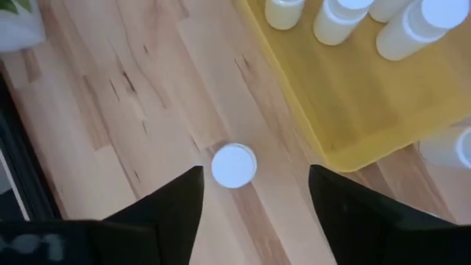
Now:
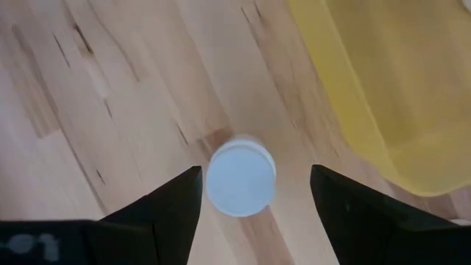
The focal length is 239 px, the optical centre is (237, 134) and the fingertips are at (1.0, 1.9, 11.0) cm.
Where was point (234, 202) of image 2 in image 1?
[228, 177]
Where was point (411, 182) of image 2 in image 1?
[348, 167]
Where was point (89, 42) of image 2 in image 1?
[133, 84]
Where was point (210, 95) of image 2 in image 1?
[215, 117]
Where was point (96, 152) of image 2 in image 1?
[135, 159]
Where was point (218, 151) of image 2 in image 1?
[219, 151]
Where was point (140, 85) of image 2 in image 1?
[167, 112]
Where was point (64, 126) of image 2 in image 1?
[113, 142]
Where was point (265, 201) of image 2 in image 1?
[248, 179]
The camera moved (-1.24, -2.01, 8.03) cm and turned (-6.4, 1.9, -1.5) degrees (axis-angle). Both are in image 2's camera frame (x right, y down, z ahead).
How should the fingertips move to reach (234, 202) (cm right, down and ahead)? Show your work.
Match in image 1: (228, 177)
Lens distortion: small
With the camera's turn undone = (228, 177) rotated by (6.4, -1.9, 1.5) degrees = (219, 150)
Disparity in y = 150 - 202 = -52 px
Pixels from centre = 150 - 134 = 16 px
Depth = (focal length * move down - pixels from centre * move ahead) / disparity = (239 * (-2.01) - 16 * 8.03) / (-52) = (-480.39 - 128.48) / (-52) = -608.87 / (-52) = 11.7 cm
Right of the camera = (x - centre x) * depth / focal length = (234 - 237) * 11.7 / 239 = -0.1 cm
Down from the camera = (y - centre y) * depth / focal length = (202 - 134) * 11.7 / 239 = 3.3 cm
Offset = (right, down, depth) - fingertips = (-0.1, 3.3, 11.7) - (1.0, 1.9, 11.0) = (-1.1, 1.4, 0.7) cm
If I closed now, would that point be between the fingertips? maybe
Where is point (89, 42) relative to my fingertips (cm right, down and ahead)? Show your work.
Match in image 1: (133, 84)
Lens distortion: small
With the camera's turn undone = (133, 84) rotated by (6.4, -1.9, 1.5) degrees = (122, 51)
Disparity in x = 122 - 89 = 33 px
Pixels from centre = 122 - 237 = -115 px
Depth = (focal length * move right - pixels from centre * move ahead) / disparity = (239 * (-1.24) - (-115) * 8.03) / 33 = (-296.36 - (-923.45)) / 33 = 627.09 / 33 = 19.0 cm
Right of the camera ~ -11.9 cm
Down from the camera ~ -7.5 cm
Offset = (right, down, depth) - fingertips = (-11.9, -7.5, 19.0) - (1.0, 1.9, 11.0) = (-12.9, -9.4, 8.0) cm
If I closed now, would that point be between the fingertips? no
